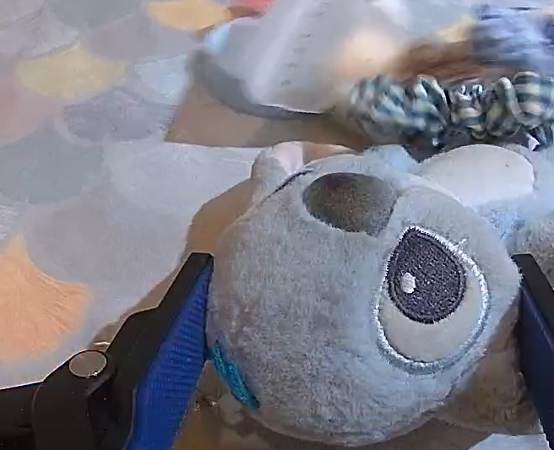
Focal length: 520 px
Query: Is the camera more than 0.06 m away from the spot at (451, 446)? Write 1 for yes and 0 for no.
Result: 1
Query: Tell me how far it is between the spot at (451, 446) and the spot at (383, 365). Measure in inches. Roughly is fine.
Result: About 3 in.
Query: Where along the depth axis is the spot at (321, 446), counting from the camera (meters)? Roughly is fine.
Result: About 0.15 m.
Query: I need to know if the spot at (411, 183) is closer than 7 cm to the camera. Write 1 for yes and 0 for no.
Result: 0
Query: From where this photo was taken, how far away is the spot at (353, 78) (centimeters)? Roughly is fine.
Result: About 20 cm.
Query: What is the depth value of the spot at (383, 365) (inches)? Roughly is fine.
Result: About 4 in.
